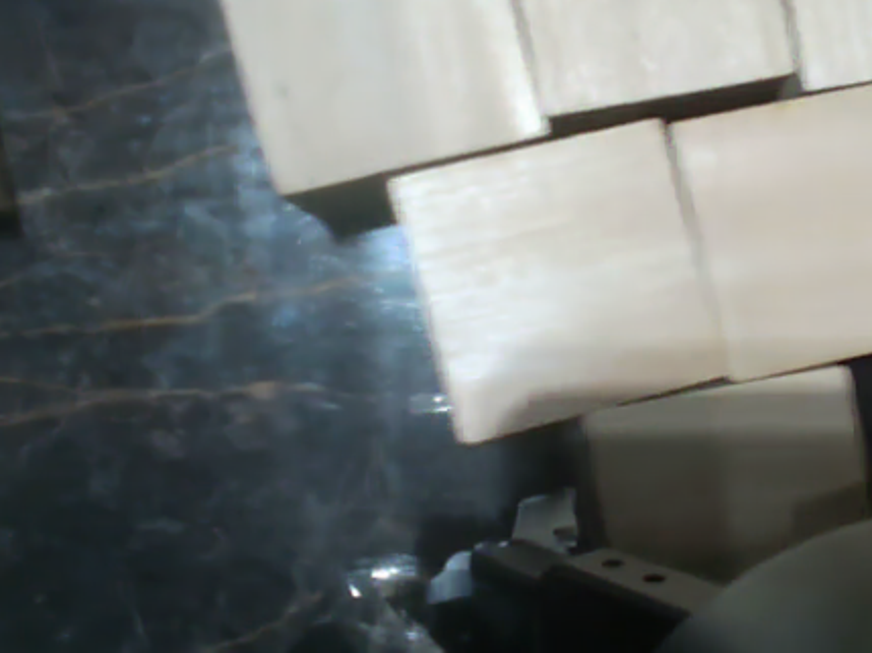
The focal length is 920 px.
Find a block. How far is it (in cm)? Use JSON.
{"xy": [545, 228], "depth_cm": 19.6}
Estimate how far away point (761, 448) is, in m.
0.19
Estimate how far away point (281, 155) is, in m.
0.19
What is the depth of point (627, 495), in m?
0.19
